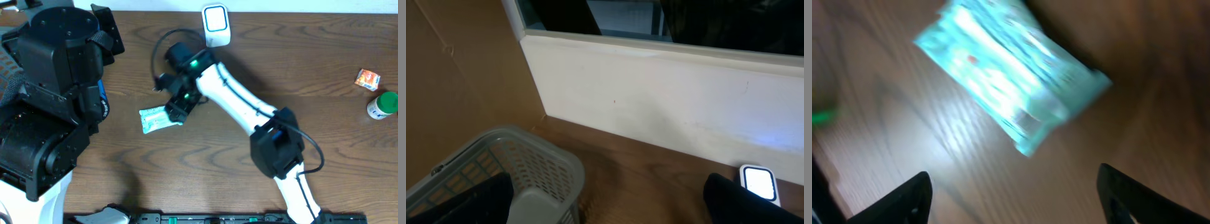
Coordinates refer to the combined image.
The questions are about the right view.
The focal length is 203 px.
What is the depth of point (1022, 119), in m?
0.148
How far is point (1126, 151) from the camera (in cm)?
15.5
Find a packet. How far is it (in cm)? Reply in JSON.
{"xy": [1008, 80], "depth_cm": 14.3}
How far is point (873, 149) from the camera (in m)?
0.227
